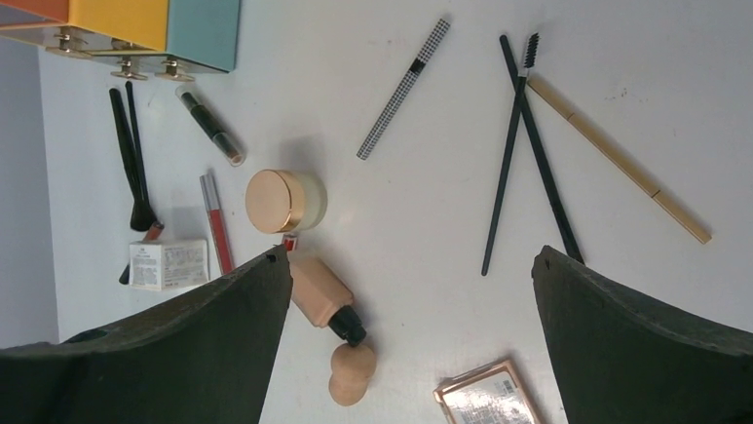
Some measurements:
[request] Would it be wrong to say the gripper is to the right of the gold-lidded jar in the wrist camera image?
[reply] No
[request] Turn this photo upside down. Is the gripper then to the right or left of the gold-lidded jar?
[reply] Left
